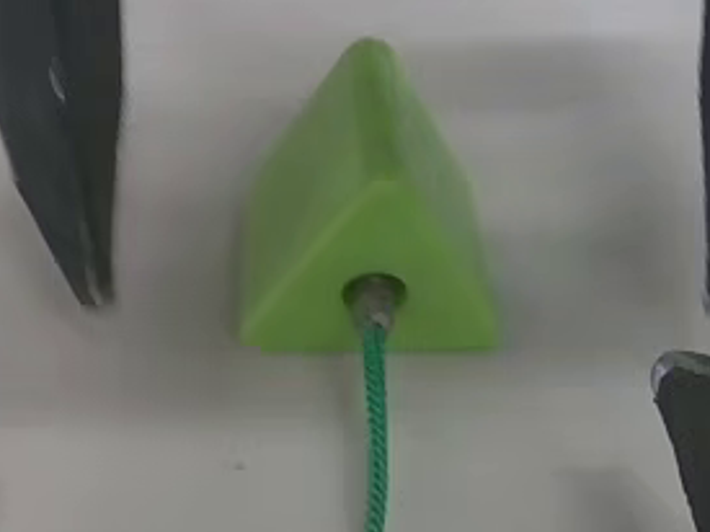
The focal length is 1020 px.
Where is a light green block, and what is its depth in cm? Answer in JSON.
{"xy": [360, 194], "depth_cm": 10.9}
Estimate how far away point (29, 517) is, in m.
0.112
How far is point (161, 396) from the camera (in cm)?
12.2
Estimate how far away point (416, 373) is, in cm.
12.2
